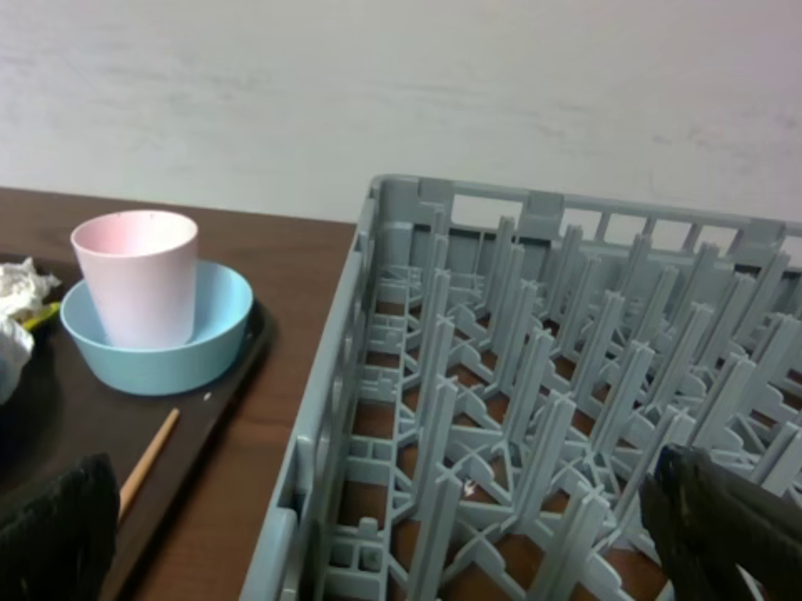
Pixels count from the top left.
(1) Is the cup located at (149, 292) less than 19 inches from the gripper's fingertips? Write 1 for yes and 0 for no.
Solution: 1
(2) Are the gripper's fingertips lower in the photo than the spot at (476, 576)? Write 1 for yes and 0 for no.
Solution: 0
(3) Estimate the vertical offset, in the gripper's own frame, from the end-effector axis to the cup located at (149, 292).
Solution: 2.4 inches down
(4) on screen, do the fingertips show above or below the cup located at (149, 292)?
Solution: below
